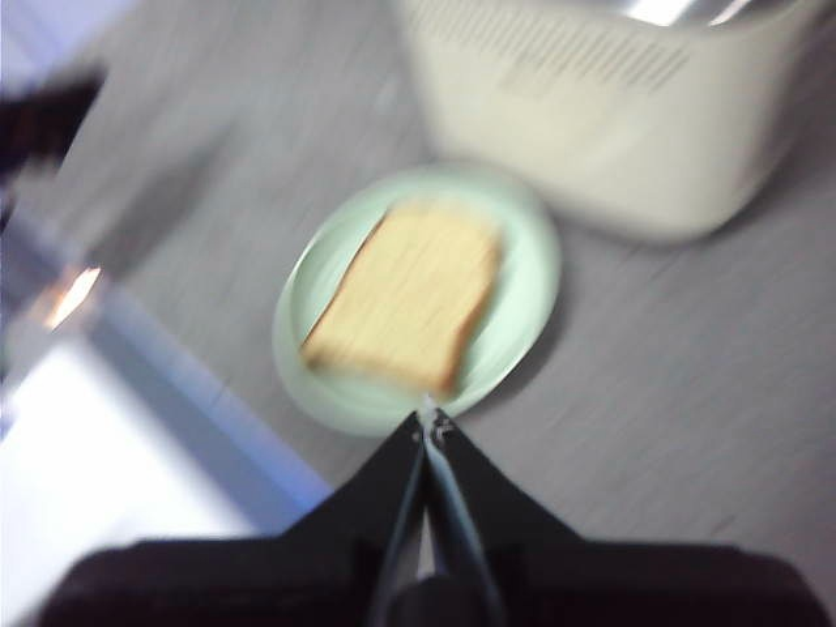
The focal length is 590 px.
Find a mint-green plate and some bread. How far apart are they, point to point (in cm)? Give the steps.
Mint-green plate: pixel (355, 404), depth ≈ 40.7 cm
Bread: pixel (401, 314), depth ≈ 41.7 cm
Offset in the image plane ≈ 7.0 cm
Depth offset = 41.7 - 40.7 = 1.0 cm
Straight-line distance = √(offset in the image plane² + depth offset²) = √(7.0² + 1.0²) = 7.1 cm
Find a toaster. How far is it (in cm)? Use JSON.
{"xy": [645, 114], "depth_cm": 31.7}
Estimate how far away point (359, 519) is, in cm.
8.3
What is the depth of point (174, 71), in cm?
68.9
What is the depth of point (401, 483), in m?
0.09
